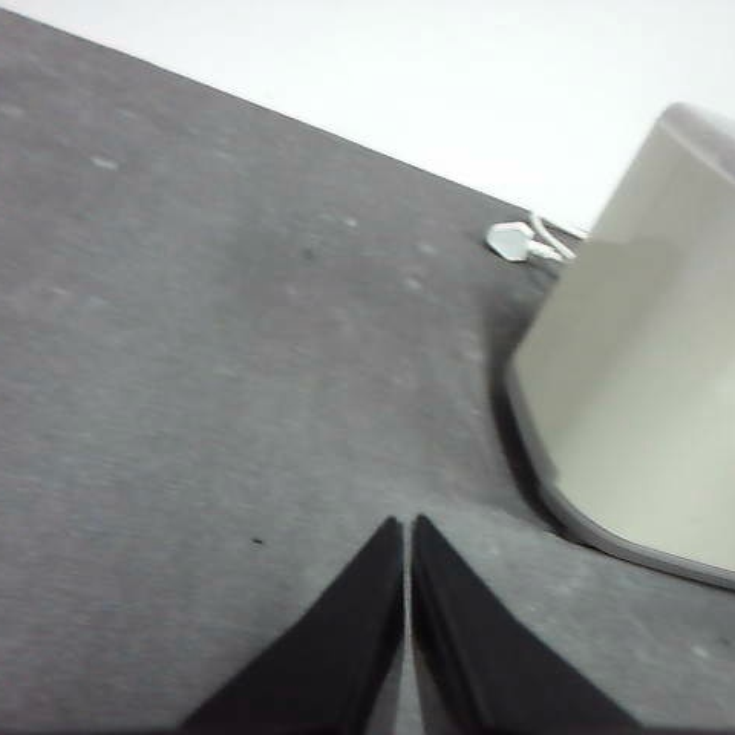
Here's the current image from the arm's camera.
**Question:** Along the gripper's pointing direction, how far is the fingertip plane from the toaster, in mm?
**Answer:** Looks like 150 mm.

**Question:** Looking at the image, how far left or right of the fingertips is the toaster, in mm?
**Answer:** For the toaster: 112 mm to the right.

